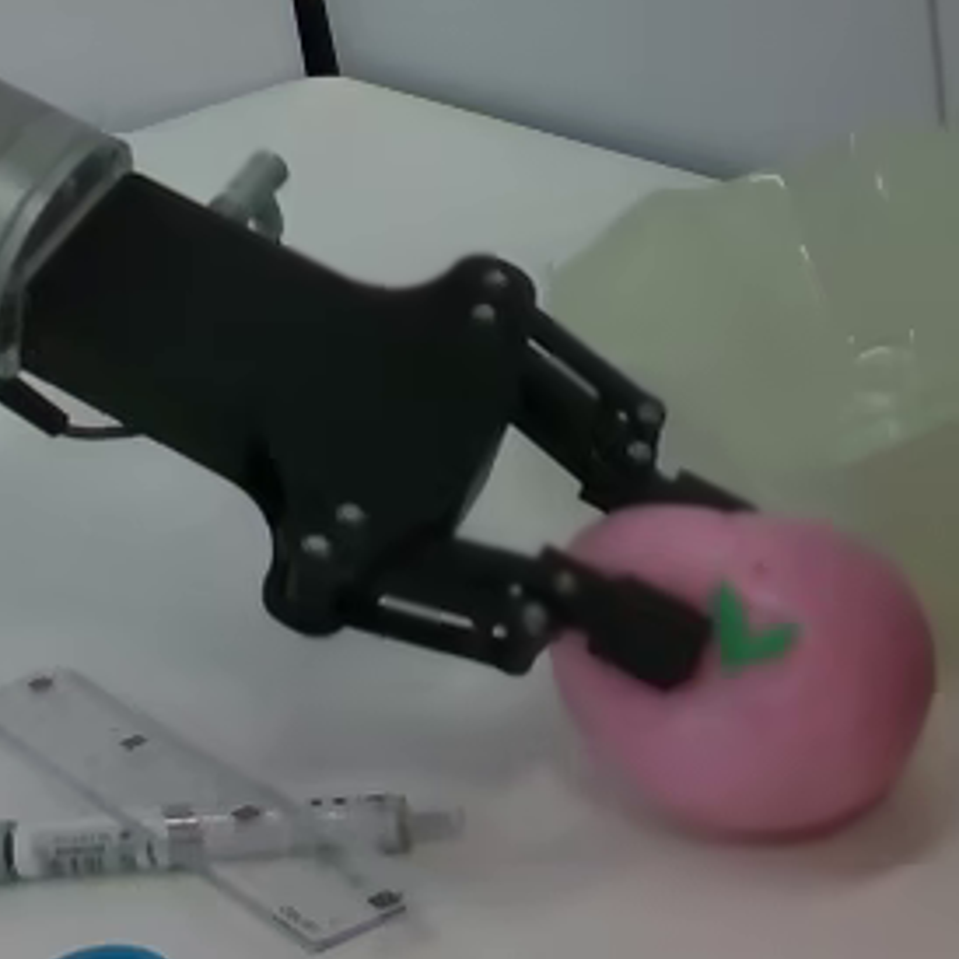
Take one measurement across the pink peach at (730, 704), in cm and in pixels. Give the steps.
True size ≈ 6.4 cm
Endpoints: (697, 832), (779, 517)
Apparent size = √((779 − 697)² + (832 − 517)²) = 325 px
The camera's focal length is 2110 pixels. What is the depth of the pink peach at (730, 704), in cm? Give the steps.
Distance from the camera = focal length × true size / apparent size = 2110 × 6.4 / 325 = 41.6 cm
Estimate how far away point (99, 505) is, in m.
0.62
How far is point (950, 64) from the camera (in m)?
0.67
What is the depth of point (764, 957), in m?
0.39
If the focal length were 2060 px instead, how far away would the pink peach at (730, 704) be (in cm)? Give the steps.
Distance from the camera = focal length × true size / apparent size = 2060 × 6.4 / 325 = 40.6 cm
